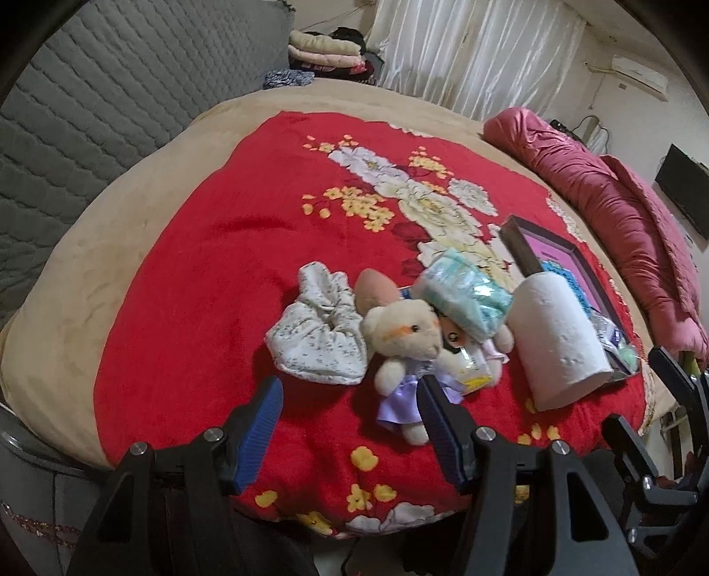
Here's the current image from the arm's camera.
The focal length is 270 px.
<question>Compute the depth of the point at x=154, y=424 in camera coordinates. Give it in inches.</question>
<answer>Around 5.3 inches.</answer>
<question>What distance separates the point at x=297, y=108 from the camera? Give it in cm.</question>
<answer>Around 61.0 centimetres.</answer>
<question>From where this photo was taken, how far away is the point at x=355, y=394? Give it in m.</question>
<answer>Around 0.190 metres.</answer>
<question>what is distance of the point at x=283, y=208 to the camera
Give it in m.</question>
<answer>Around 0.293 metres.</answer>
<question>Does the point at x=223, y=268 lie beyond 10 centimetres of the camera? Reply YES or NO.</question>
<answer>YES.</answer>
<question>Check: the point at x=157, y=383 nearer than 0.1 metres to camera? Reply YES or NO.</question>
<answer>NO.</answer>
